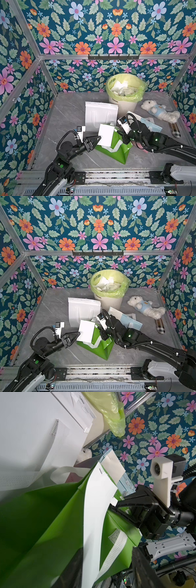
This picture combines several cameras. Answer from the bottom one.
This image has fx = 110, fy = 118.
Question: closer to camera: the surface at (109, 447) or the surface at (120, 542)? Tell me briefly.
Answer: That's the surface at (120, 542).

Question: closer to camera: the surface at (92, 421) or the surface at (6, 477)? Tell me briefly.
Answer: That's the surface at (6, 477).

Question: closer to camera: the surface at (75, 427) or the surface at (28, 455)? Tell me briefly.
Answer: That's the surface at (28, 455).

Question: Give me the depth of the surface at (0, 484). Tell me briefly.
Answer: The camera is 16.1 centimetres from the surface at (0, 484).

